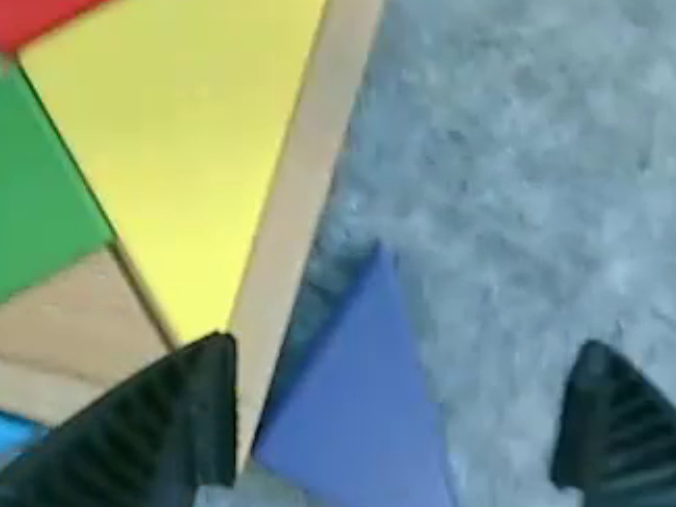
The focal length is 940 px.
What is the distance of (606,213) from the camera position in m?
0.184

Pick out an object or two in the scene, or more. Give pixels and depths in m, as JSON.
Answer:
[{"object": "purple triangle", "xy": [370, 416], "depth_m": 0.178}]

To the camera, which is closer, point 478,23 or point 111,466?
point 111,466

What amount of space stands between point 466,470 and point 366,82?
0.078 metres

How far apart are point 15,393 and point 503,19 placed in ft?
0.381

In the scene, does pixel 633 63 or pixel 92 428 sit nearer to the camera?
pixel 92 428

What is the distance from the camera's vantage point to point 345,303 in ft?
0.586

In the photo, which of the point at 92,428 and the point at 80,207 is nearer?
the point at 92,428

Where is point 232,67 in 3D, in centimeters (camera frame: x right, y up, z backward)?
(-1.9, 3.4, -17.0)

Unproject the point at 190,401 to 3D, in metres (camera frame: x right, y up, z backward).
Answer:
(-0.017, -0.017, -0.112)

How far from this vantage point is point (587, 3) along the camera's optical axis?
180 millimetres

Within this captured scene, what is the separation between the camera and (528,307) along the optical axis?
0.185 metres

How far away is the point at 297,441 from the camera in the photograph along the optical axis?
0.178 m

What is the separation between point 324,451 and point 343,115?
6.3cm

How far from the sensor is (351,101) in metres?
0.174

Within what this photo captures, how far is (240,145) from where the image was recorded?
0.172m

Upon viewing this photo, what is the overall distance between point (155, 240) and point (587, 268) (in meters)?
0.083

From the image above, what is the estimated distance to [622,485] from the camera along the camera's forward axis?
0.329 feet
